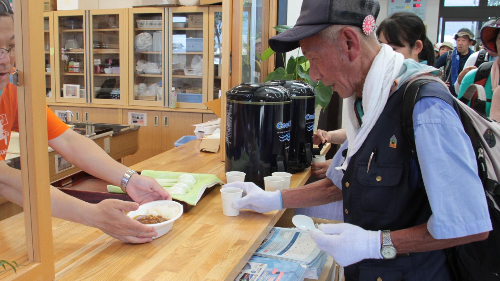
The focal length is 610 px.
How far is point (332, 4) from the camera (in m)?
1.47
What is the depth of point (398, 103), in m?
1.44
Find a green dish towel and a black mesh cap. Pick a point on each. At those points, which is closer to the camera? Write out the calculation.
Green dish towel: at (186, 197), depth ≈ 172.7 cm
Black mesh cap: at (327, 14), depth ≈ 147.4 cm
Comparison: 147.4 < 172.7
Closer: black mesh cap
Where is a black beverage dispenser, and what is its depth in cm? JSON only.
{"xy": [257, 129], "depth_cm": 196.1}
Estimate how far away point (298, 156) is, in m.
2.21
